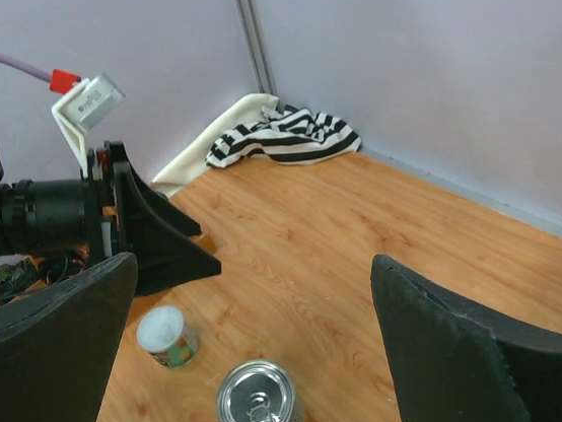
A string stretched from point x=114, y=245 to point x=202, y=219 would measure 0.499 m.
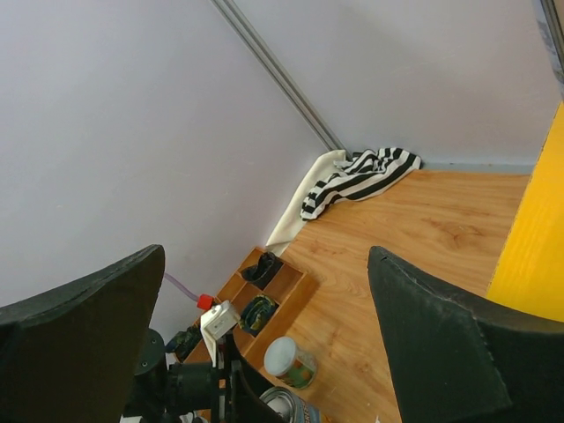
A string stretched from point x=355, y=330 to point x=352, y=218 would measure 0.300 m.
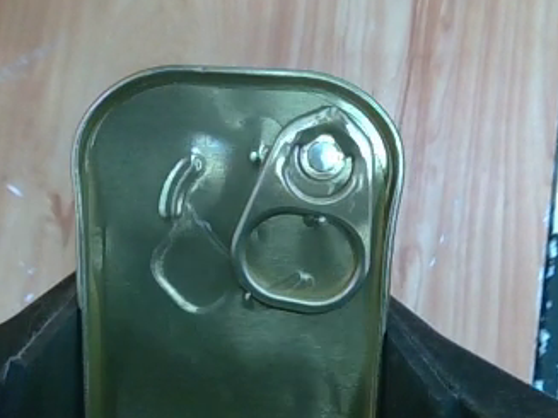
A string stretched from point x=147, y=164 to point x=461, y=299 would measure 0.204 m.
